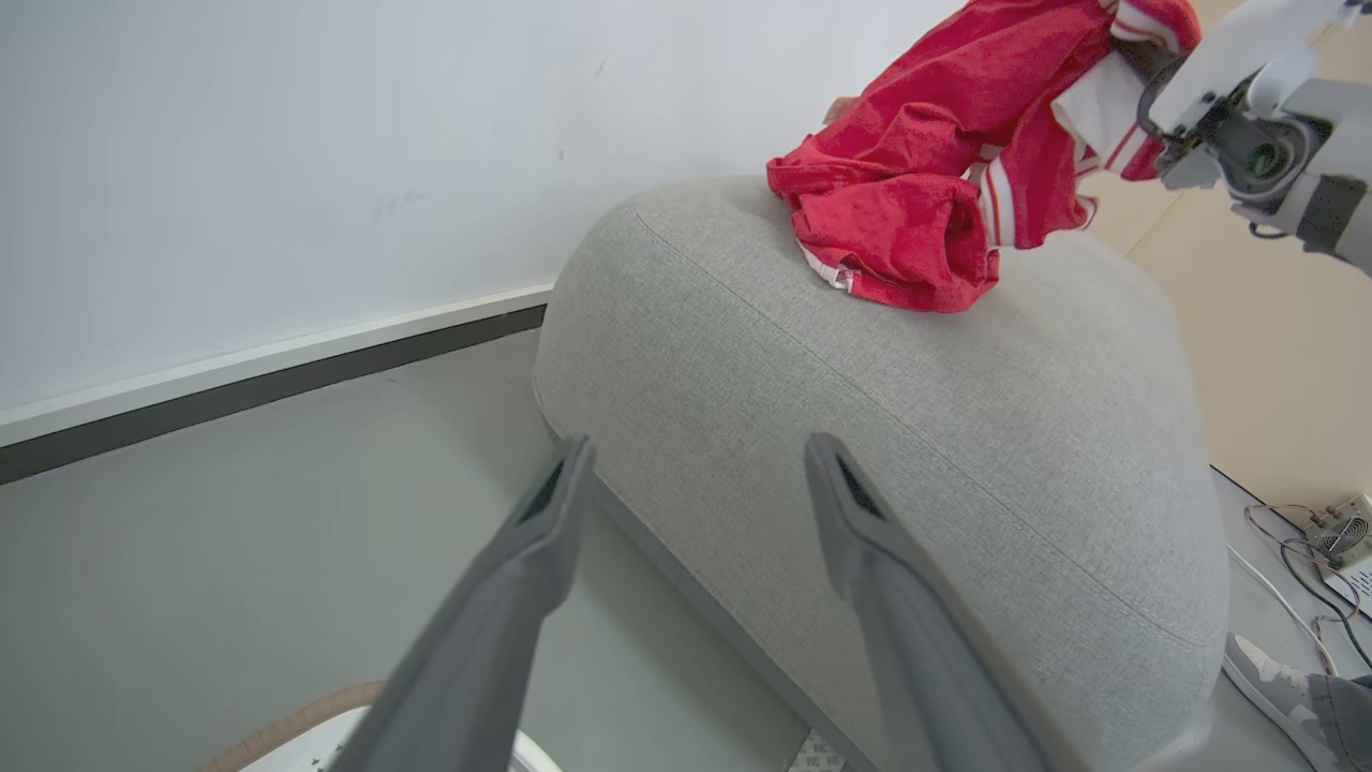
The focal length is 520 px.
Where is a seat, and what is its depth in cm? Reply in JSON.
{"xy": [911, 460], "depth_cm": 32.2}
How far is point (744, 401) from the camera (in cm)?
36.4
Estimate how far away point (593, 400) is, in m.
0.456
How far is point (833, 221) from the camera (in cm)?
37.6
